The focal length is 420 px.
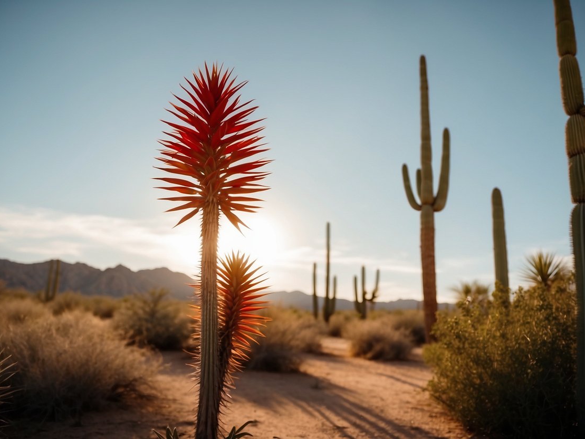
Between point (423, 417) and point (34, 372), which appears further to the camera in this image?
point (423, 417)

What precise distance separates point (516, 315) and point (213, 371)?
5.24 meters

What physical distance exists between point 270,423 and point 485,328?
3678 millimetres

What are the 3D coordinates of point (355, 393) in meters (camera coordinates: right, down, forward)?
(1.36, 3.79, 9.08)

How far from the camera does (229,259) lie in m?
3.56

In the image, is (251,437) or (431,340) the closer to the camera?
(251,437)

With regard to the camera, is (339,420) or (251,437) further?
(339,420)

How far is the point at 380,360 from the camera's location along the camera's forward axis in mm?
14841

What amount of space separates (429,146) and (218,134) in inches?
418

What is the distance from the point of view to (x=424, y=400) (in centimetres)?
830

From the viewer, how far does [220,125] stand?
318 cm

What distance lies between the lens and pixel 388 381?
10.8m

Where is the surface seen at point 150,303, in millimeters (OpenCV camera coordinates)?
(-5023, 2974, 14775)

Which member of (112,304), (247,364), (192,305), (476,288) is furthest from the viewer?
(112,304)

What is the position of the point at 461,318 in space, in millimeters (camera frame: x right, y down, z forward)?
(2936, 1723, 7251)

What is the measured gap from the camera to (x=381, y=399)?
8.57m

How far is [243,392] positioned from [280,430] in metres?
2.75

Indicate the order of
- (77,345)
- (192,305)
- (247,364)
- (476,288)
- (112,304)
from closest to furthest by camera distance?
(192,305) → (77,345) → (247,364) → (476,288) → (112,304)

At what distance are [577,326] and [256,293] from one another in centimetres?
438

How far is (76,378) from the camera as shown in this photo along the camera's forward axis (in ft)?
20.2

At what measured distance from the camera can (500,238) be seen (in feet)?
35.6

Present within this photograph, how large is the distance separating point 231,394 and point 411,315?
55.0 feet

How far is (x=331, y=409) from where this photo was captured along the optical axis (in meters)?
7.66
